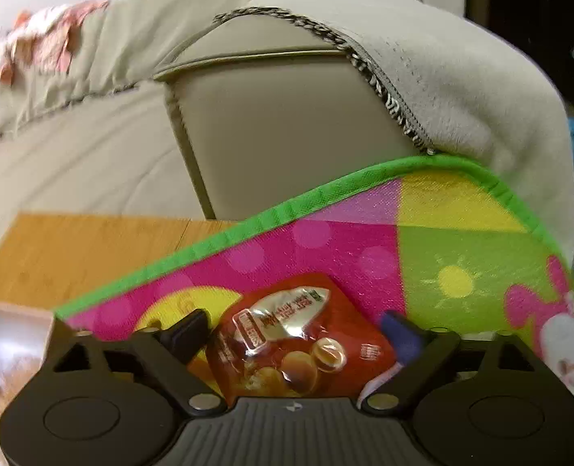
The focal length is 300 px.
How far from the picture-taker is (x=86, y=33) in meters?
0.579

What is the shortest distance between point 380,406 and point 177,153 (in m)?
0.420

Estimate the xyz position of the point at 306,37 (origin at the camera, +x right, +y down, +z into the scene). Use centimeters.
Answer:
(0.9, -10.0, 13.2)

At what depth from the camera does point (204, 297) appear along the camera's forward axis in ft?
0.550

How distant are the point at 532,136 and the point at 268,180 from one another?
0.554ft

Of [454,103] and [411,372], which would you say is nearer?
[411,372]

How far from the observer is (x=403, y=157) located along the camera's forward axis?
0.535 ft

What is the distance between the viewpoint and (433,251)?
17.5 cm

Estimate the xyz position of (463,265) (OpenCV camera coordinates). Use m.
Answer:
(0.111, 0.020, 0.167)

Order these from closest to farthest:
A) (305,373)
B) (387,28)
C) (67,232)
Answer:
(305,373), (387,28), (67,232)

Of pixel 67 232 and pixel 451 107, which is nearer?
pixel 451 107

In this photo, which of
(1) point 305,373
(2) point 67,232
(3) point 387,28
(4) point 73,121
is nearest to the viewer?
(1) point 305,373

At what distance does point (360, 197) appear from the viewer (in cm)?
18.2

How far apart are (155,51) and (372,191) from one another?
738 millimetres

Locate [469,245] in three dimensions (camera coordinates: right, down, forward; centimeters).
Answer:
(12.1, 0.8, 17.4)

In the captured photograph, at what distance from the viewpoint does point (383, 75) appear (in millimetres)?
129

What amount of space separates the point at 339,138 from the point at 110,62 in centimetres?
82.3

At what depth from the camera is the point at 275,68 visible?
0.137m

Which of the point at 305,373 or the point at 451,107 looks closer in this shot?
the point at 305,373

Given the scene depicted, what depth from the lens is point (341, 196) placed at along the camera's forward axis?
0.183 metres

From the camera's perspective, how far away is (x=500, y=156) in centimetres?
14.7

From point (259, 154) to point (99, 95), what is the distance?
0.827 m
